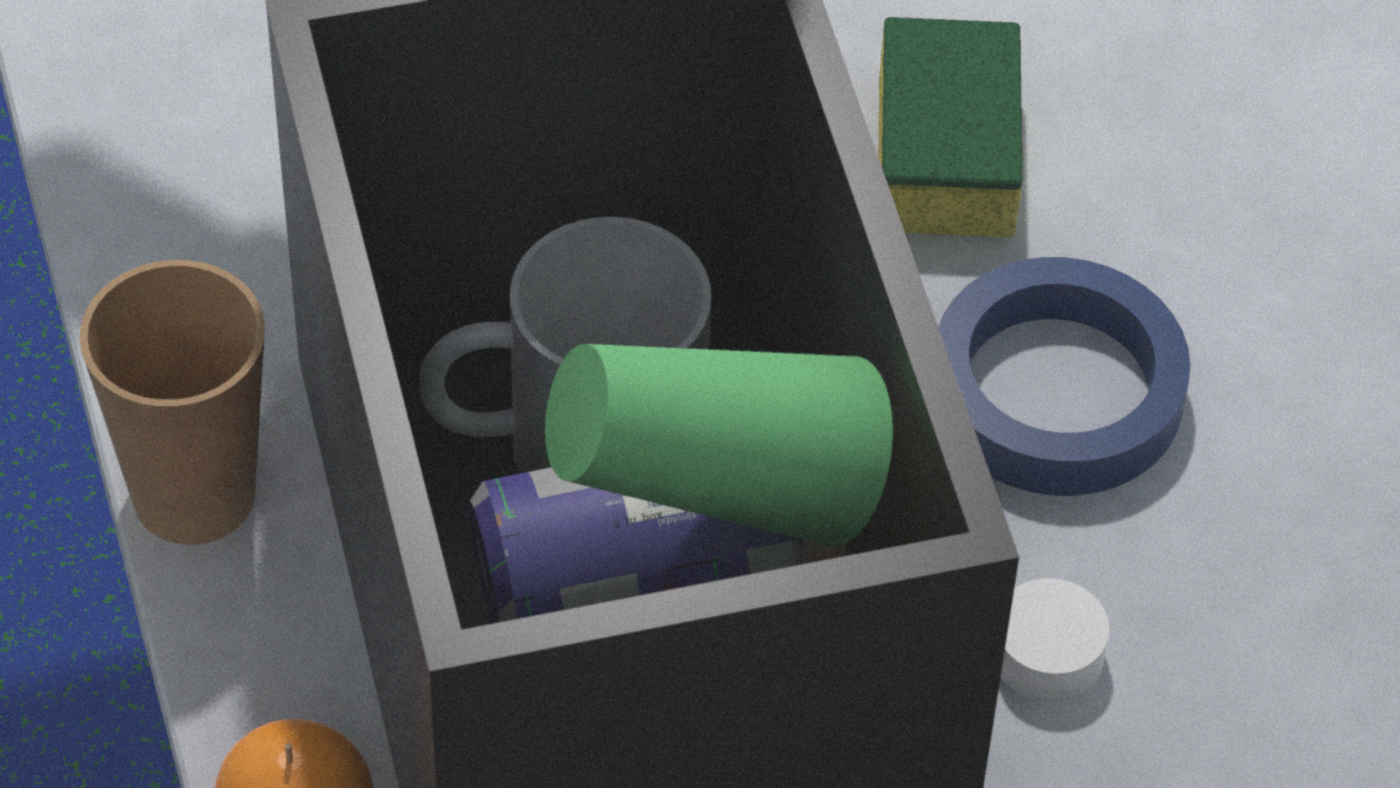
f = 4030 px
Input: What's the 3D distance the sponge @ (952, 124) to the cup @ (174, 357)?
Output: It's about 0.34m.
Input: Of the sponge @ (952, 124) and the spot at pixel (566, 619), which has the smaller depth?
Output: Looks like the spot at pixel (566, 619).
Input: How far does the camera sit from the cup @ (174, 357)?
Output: The depth is 1.59m.
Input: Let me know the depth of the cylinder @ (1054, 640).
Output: Looks like 1.56m.
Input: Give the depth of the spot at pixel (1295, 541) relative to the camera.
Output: Roughly 1.62m from the viewpoint.
